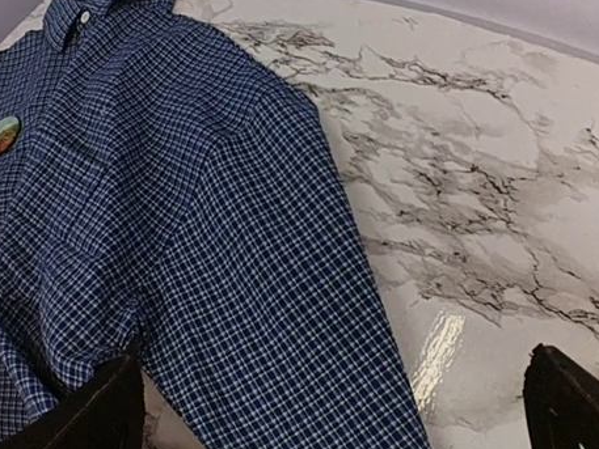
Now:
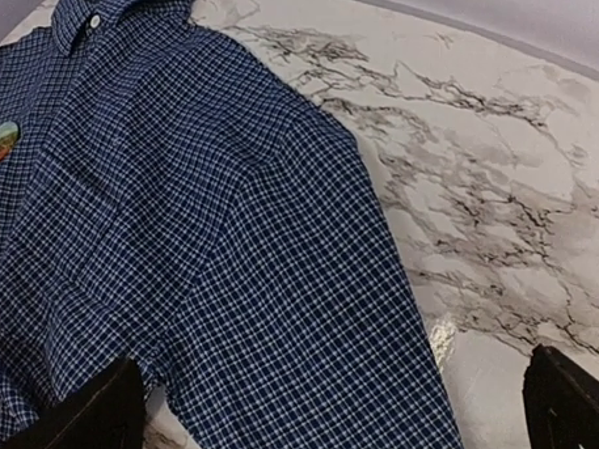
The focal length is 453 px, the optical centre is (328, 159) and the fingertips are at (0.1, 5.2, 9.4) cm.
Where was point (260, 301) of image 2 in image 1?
[225, 259]
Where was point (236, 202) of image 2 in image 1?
[206, 168]
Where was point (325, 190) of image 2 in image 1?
[288, 155]
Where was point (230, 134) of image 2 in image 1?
[204, 109]
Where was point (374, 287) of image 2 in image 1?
[336, 254]
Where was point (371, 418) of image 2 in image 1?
[333, 384]
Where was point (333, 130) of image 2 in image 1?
[299, 102]
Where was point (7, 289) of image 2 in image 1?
[5, 254]
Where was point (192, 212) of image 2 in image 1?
[168, 181]
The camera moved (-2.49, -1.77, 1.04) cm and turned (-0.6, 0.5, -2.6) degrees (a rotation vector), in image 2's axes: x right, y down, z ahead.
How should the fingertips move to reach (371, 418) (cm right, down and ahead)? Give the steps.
In image 1: (333, 384)
Lens distortion: too large to triangulate
Depth ≈ 19.3 cm
Right of the camera ≈ 2.1 cm
Down from the camera ≈ 12.5 cm
Offset = (right, down, depth) − fingertips = (2.1, 12.5, 19.3) − (0.1, 5.2, 9.4) = (2.0, 7.3, 9.9) cm
If I closed now, would that point be between the fingertips? no
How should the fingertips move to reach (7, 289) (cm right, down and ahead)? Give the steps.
In image 1: (5, 254)
Lens distortion: too large to triangulate
Depth ≈ 21.8 cm
Right of the camera ≈ -19.5 cm
Down from the camera ≈ 7.9 cm
Offset = (right, down, depth) − fingertips = (-19.5, 7.9, 21.8) − (0.1, 5.2, 9.4) = (-19.6, 2.7, 12.4) cm
If I closed now, would that point be between the fingertips? no
